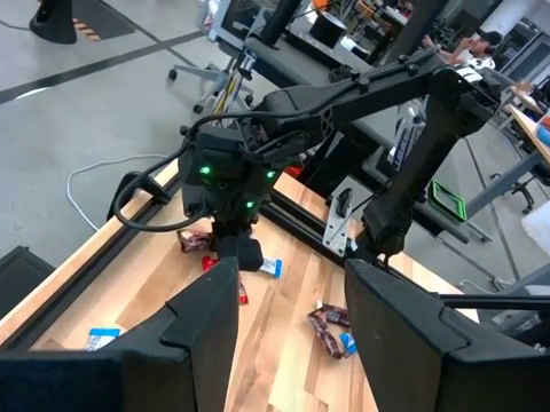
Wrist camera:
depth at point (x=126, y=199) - 0.58 metres
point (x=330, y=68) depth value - 1.08 metres
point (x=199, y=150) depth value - 0.44 metres
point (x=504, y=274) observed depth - 3.10 metres
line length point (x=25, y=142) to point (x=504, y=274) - 3.46 metres
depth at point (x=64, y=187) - 1.53 metres
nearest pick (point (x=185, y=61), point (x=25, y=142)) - point (x=25, y=142)
